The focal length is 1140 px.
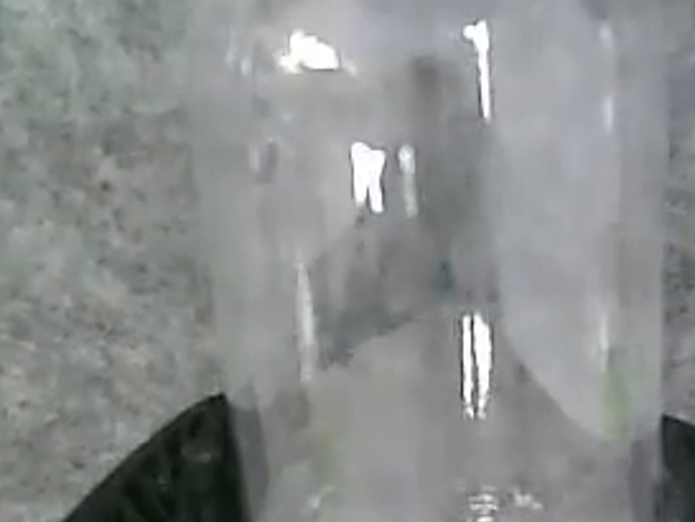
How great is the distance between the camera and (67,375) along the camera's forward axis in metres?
0.138

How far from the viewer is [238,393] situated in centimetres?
13.2

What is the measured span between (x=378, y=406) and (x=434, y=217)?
22mm

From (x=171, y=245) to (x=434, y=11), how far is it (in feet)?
0.137

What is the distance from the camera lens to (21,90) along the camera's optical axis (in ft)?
0.414

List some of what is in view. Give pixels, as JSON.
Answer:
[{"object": "clear bottle", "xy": [436, 159]}]

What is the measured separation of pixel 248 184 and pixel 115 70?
0.019m

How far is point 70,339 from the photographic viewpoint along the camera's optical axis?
0.449 feet

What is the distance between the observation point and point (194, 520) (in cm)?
10.9

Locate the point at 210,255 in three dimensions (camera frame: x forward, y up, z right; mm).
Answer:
(132, 1, -15)

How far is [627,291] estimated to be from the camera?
0.127 m

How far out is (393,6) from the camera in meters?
0.111

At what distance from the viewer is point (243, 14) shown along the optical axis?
118 mm

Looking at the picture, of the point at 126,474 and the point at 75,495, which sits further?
the point at 75,495

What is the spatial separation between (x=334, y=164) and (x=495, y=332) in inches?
0.98

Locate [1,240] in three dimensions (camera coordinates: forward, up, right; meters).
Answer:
(0.133, 0.002, -0.038)

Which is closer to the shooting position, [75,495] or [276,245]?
[276,245]
